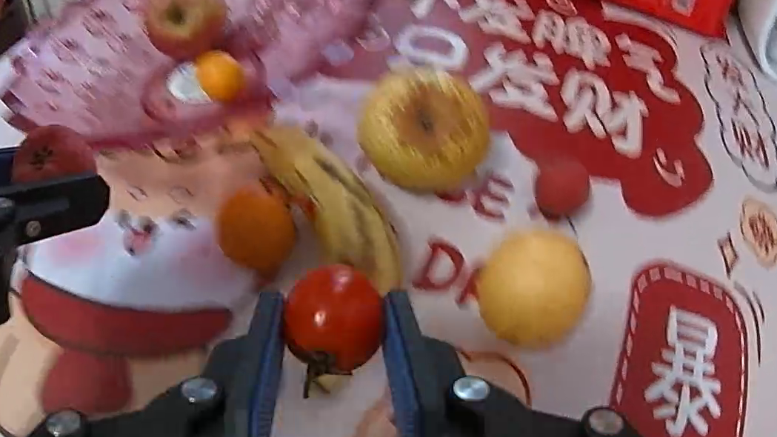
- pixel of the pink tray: [94, 47]
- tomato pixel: [335, 318]
